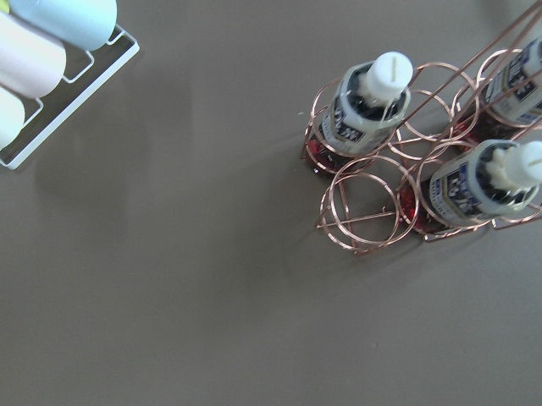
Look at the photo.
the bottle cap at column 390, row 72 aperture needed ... 3 cm
